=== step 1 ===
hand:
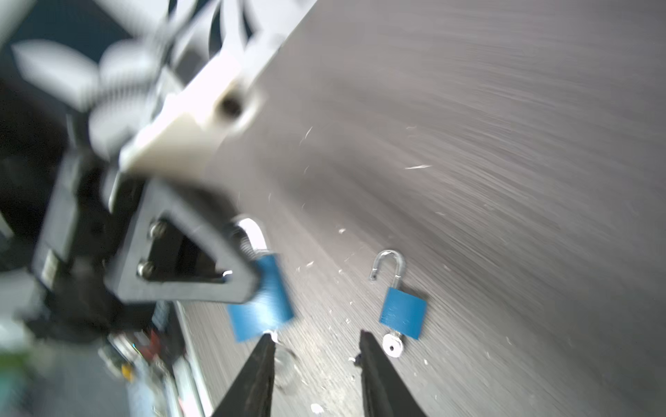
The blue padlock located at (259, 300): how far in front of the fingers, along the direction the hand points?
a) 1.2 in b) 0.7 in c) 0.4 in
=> a
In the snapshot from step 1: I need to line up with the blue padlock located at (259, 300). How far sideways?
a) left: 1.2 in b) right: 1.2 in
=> a
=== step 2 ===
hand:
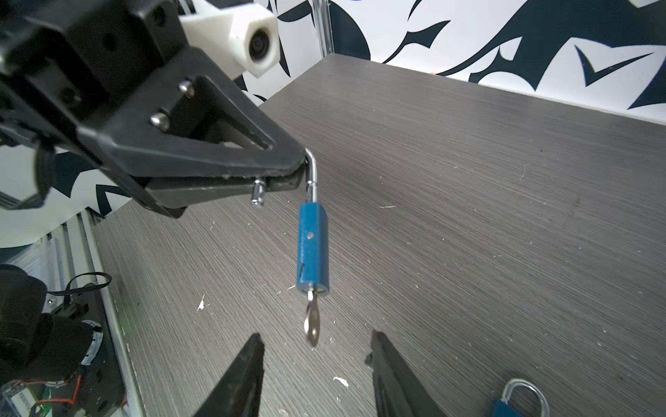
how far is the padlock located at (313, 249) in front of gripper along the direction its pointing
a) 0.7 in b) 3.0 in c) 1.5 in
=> a
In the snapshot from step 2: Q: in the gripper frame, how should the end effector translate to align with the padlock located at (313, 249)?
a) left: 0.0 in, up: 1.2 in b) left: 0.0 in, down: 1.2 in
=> a
